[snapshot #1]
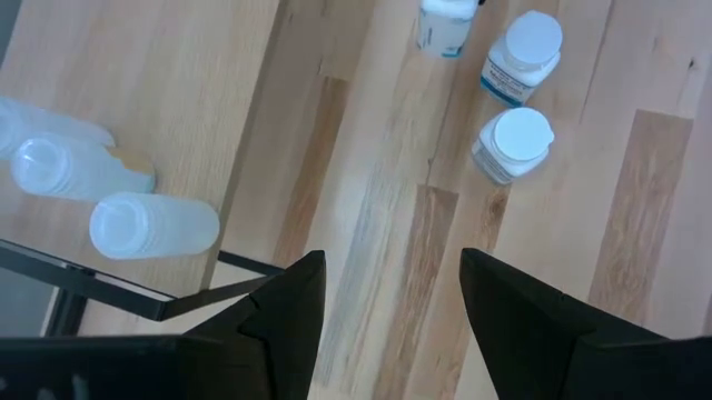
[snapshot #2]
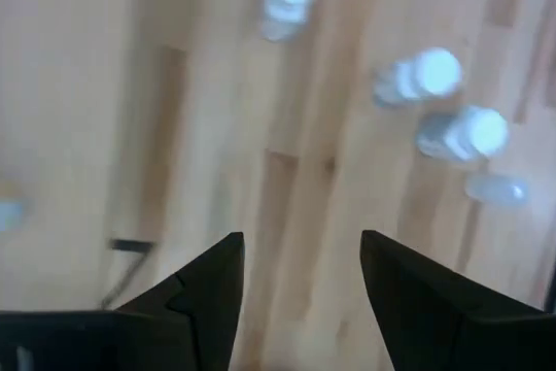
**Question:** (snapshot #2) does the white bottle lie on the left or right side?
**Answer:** right

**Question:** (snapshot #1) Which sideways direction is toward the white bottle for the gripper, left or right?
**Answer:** right

